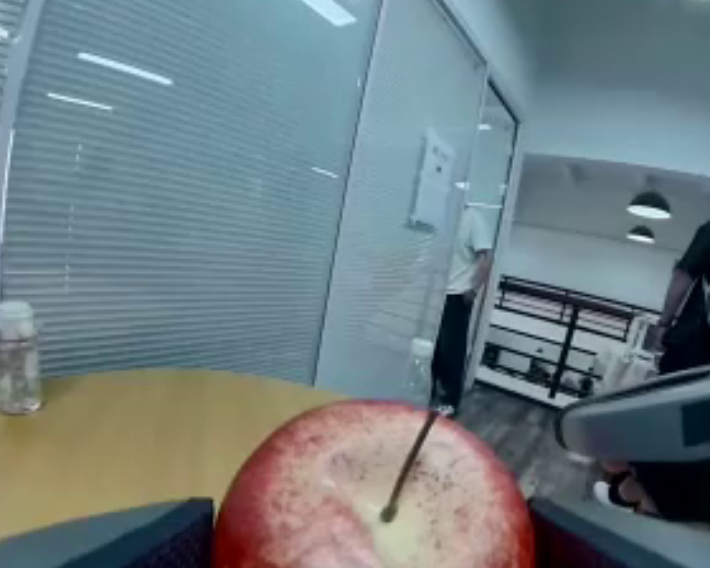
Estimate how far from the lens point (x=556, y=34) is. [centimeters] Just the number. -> 294
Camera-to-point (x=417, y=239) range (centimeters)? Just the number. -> 194
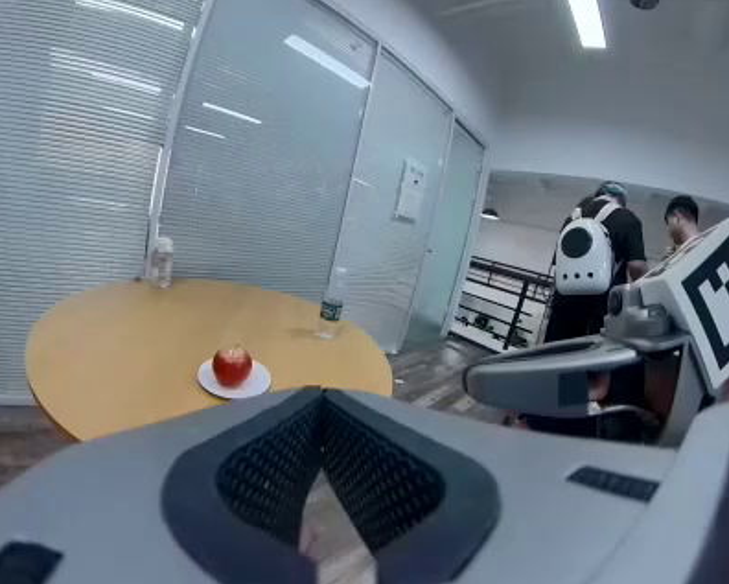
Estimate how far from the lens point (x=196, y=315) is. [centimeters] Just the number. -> 73
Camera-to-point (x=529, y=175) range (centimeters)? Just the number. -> 296
